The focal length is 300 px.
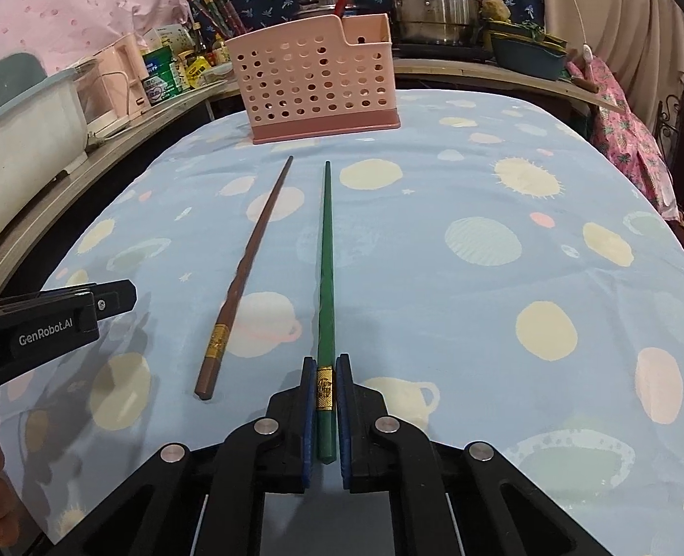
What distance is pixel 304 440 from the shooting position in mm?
70

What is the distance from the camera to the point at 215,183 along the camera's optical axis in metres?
0.283

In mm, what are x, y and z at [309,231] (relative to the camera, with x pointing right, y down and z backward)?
(-22, -31, -199)

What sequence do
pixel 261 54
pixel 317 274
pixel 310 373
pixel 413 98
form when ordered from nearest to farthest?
pixel 310 373 → pixel 317 274 → pixel 261 54 → pixel 413 98

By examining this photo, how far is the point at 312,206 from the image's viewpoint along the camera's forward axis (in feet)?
0.719

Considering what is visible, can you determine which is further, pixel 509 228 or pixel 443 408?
pixel 509 228

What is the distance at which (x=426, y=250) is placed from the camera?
173 mm

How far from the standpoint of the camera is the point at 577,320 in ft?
0.400

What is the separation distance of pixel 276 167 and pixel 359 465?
0.900 feet

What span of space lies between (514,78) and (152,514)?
2.691ft

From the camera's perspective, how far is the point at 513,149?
258 millimetres

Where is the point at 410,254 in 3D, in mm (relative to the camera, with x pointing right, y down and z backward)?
(39, -13, -172)

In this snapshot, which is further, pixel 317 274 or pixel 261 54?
pixel 261 54

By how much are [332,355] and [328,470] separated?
5.0 centimetres

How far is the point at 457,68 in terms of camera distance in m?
0.538

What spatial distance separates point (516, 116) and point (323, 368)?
17.52 inches

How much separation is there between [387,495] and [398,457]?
0.045 metres

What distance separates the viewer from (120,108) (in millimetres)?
529

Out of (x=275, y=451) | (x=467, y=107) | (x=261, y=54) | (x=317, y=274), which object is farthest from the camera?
(x=467, y=107)

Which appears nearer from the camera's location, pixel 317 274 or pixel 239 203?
pixel 317 274

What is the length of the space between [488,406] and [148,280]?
22.8 cm

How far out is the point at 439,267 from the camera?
0.162 metres

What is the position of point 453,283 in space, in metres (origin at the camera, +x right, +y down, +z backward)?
(0.059, 0.002, -0.153)
